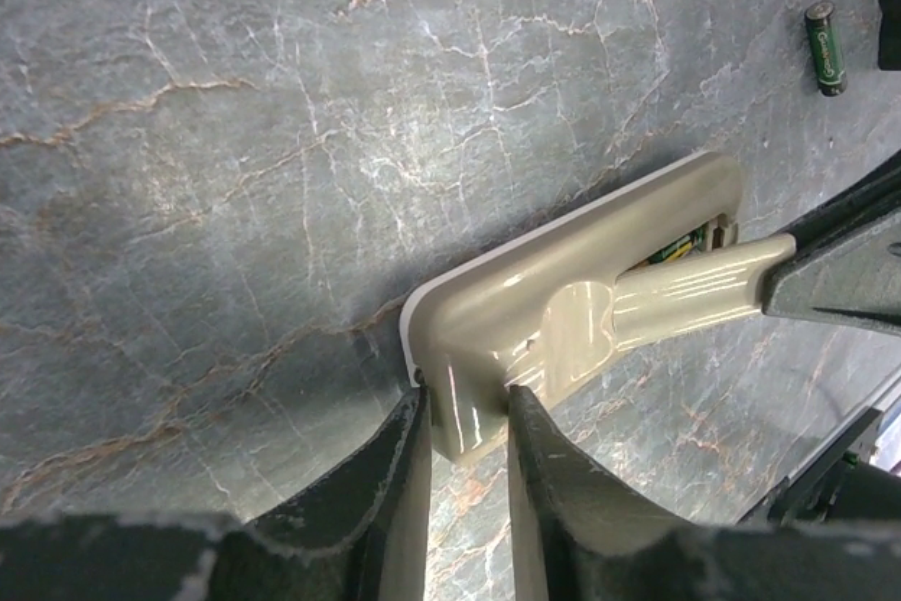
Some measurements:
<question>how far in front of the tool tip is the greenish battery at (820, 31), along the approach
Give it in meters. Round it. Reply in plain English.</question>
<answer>The approach depth from the fingertips to the greenish battery at (820, 31) is about 0.16 m.</answer>
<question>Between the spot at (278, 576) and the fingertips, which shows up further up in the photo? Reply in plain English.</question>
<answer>In the photo, the fingertips appear further up.</answer>
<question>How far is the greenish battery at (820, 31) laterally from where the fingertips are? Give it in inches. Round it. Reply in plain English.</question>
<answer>Compared with the fingertips, the greenish battery at (820, 31) sits off to the side by 5 in right.</answer>
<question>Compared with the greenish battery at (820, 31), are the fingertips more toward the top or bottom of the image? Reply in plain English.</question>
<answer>The fingertips are nearer the bottom of the image than the greenish battery at (820, 31).</answer>
